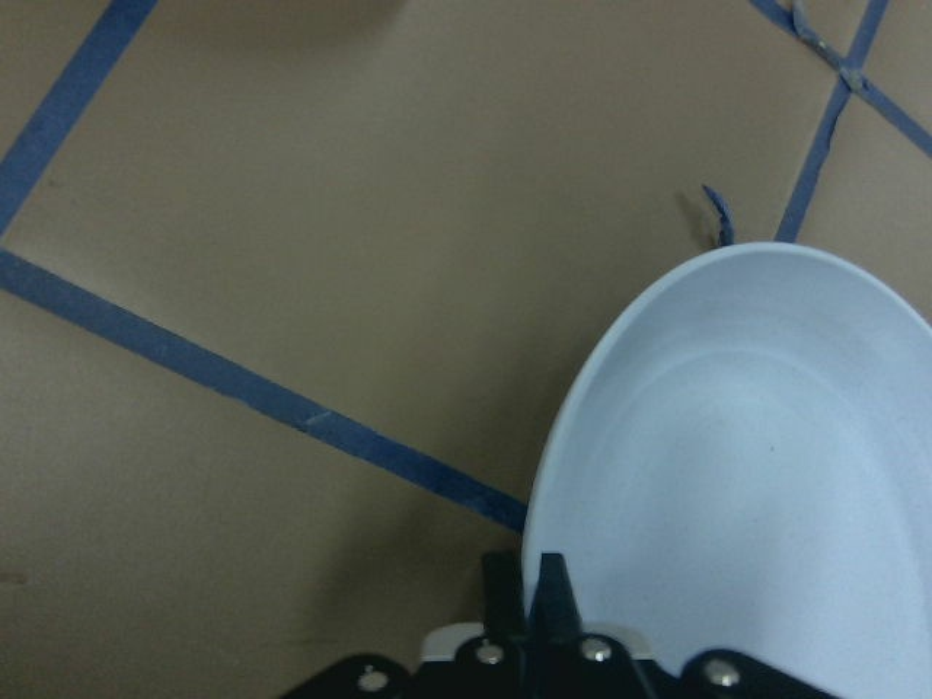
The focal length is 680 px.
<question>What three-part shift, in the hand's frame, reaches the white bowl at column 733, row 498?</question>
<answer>2.7 in to the right, 0.2 in up and 2.1 in forward, gripper frame.</answer>
